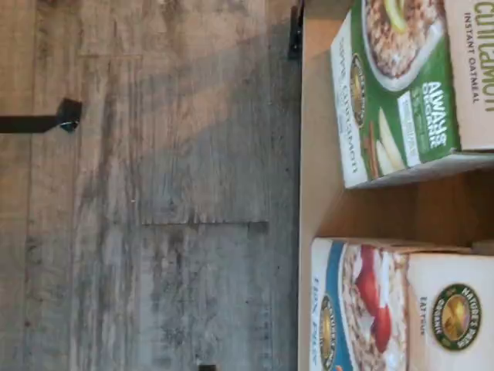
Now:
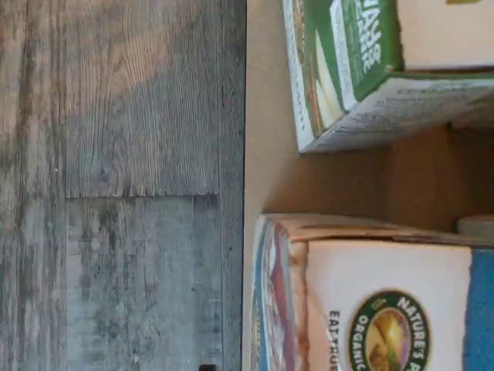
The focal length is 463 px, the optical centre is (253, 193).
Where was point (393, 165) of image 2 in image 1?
[420, 200]
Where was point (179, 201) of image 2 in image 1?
[235, 227]
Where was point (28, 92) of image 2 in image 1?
[110, 136]
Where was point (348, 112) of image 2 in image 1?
[410, 167]
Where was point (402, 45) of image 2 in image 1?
[460, 135]
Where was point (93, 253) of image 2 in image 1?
[162, 271]
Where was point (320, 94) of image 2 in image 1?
[381, 151]
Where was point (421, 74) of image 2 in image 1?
[471, 153]
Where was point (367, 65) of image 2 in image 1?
[433, 144]
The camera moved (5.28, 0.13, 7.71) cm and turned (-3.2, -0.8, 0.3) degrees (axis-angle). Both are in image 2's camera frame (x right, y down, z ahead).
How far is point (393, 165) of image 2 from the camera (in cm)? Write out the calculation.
In image 1: (420, 200)
Lens distortion: small
Corrected for the turn = (420, 200) rotated by (3.2, 0.8, -0.3) degrees = (427, 173)
Disparity in x = 427 - 393 = 34 px
Pixels from centre = 427 - 253 = 174 px
Depth = (focal length * move right - pixels from centre * move ahead) / disparity = (463 * 5.28 - 174 * 7.71) / 34 = (2444.64 - 1341.54) / 34 = 1103.1 / 34 = 32.4 cm
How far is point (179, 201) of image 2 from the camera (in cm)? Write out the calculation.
In image 1: (235, 227)
Lens distortion: small
Corrected for the turn = (235, 227) rotated by (3.2, 0.8, -0.3) degrees = (242, 201)
Disparity in x = 242 - 179 = 63 px
Pixels from centre = 242 - 253 = -11 px
Depth = (focal length * move right - pixels from centre * move ahead) / disparity = (463 * 5.28 - (-11) * 7.71) / 63 = (2444.64 - (-84.81)) / 63 = 2529.45 / 63 = 40.1 cm
